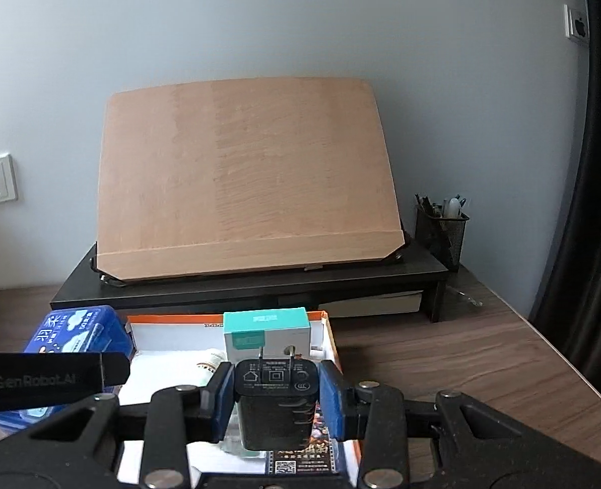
Operator: What's the camera depth reading for the surface at [448, 111]?
Robot: ~60.1 centimeters
Operator: Depth reading at the surface at [14, 177]?
Robot: ~50.1 centimeters
Operator: Quick one: the surface at [428, 305] or the surface at [526, 46], which is farther out from the camera?
Robot: the surface at [526, 46]
Operator: Camera distance of the surface at [183, 120]?
Robot: ~47.0 centimeters
Operator: Which of the surface at [437, 83] and the surface at [270, 228] is at the front, depth-wise?
Robot: the surface at [270, 228]
Operator: Measure the surface at [270, 228] to the surface at [183, 120], straight line.
Robot: ~19.2 centimeters
